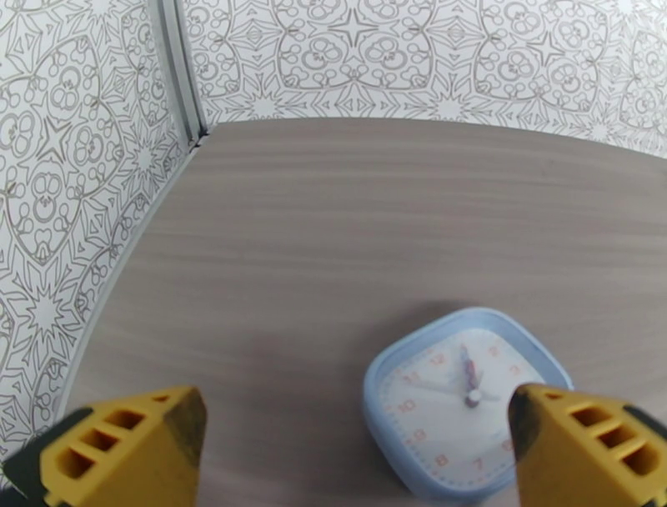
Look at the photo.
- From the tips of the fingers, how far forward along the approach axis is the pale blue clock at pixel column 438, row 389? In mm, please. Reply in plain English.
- Approximately 42 mm.
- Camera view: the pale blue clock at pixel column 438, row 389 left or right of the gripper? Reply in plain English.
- I'd say right.
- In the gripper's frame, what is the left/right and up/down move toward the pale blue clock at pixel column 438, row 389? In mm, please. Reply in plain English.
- Shift 39 mm right and 44 mm down.
